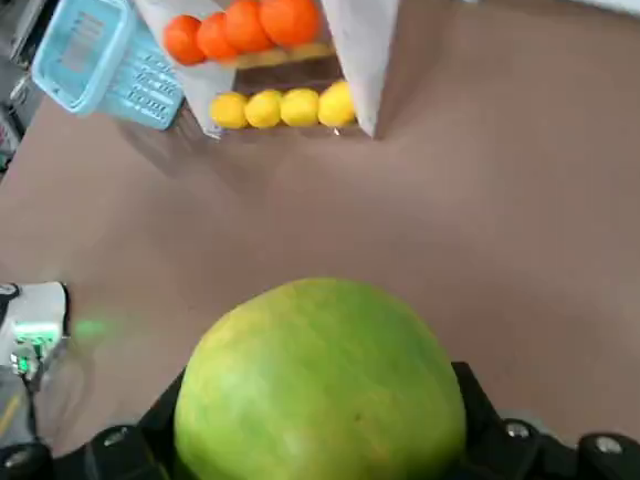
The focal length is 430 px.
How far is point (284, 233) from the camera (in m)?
0.643
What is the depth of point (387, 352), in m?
0.106
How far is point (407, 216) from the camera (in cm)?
55.7
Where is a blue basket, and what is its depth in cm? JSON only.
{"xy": [77, 59], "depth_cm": 80.5}
